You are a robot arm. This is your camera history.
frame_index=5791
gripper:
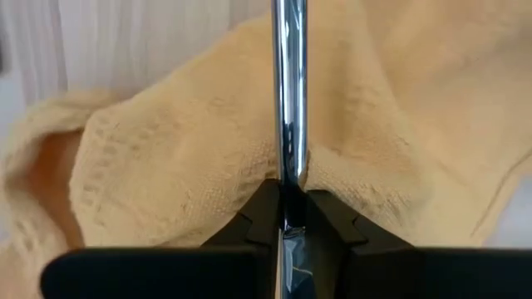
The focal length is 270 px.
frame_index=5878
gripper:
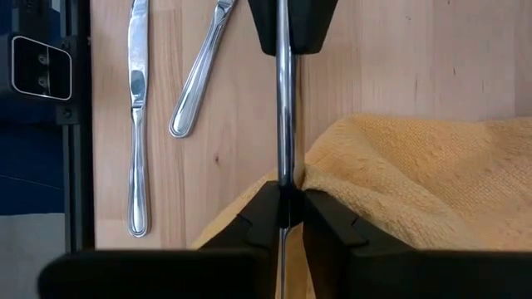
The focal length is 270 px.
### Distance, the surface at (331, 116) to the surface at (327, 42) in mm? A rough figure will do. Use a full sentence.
The surface at (331, 116) and the surface at (327, 42) are 54mm apart.

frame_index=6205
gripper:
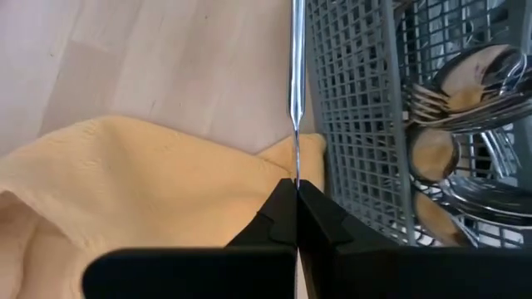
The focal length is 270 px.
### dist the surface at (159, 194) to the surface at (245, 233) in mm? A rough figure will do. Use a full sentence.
The straight-line distance between the surface at (159, 194) and the surface at (245, 233) is 211mm.

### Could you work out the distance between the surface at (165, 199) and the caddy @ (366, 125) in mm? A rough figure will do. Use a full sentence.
Between the surface at (165, 199) and the caddy @ (366, 125), the distance is 193mm.

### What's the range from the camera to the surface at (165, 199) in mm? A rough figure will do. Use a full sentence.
From the look of it, the surface at (165, 199) is 252mm from the camera.

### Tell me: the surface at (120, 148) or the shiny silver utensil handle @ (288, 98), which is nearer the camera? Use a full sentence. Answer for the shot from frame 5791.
Of the shiny silver utensil handle @ (288, 98) and the surface at (120, 148), the one nearer the lens is the shiny silver utensil handle @ (288, 98).

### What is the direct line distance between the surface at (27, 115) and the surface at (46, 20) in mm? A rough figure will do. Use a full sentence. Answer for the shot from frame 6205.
The Euclidean distance from the surface at (27, 115) to the surface at (46, 20) measures 86mm.

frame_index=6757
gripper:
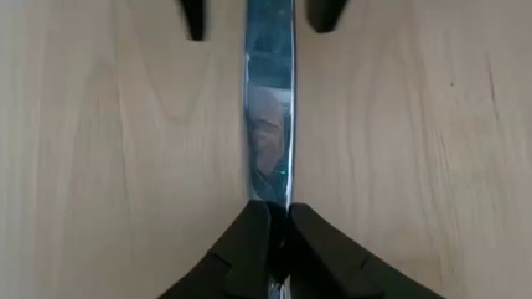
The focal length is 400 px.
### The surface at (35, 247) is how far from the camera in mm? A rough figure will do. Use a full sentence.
The photo places the surface at (35, 247) at a depth of 101mm.

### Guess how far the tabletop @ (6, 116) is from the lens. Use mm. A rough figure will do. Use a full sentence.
Measured from the camera, the tabletop @ (6, 116) is 104mm away.

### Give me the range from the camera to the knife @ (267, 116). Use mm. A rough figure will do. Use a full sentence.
From the look of it, the knife @ (267, 116) is 109mm from the camera.

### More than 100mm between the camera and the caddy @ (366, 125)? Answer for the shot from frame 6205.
Yes.

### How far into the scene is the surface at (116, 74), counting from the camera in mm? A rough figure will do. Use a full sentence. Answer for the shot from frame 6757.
The scene depth at the surface at (116, 74) is 108mm.

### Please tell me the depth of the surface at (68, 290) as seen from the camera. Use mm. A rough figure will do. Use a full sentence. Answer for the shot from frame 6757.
The distance between the lens and the surface at (68, 290) is 100mm.

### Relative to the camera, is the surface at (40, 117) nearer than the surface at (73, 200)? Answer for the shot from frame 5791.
No.

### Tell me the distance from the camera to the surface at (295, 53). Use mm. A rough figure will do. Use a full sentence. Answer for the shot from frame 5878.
Along the camera's viewing axis, the surface at (295, 53) is 85mm out.

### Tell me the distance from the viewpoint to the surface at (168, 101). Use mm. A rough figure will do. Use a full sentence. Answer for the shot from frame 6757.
From the lens, the surface at (168, 101) is about 109mm away.

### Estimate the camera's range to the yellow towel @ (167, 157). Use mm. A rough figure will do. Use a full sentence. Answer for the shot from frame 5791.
Seen from the camera, the yellow towel @ (167, 157) lies at a depth of 126mm.

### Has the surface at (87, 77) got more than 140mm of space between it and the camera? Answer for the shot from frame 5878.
Yes.

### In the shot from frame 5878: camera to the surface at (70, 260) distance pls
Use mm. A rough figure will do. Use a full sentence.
The photo places the surface at (70, 260) at a depth of 33mm.

